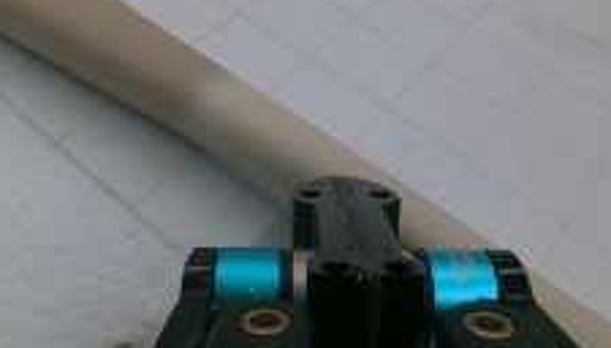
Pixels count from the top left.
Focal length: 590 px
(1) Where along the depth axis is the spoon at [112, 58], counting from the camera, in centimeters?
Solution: 11.6
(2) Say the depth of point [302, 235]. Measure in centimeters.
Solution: 9.4
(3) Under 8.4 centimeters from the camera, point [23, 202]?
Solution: No.
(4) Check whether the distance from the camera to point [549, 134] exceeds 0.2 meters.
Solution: No.
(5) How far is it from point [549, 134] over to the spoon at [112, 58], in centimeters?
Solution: 10.1
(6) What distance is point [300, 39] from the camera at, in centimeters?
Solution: 15.3
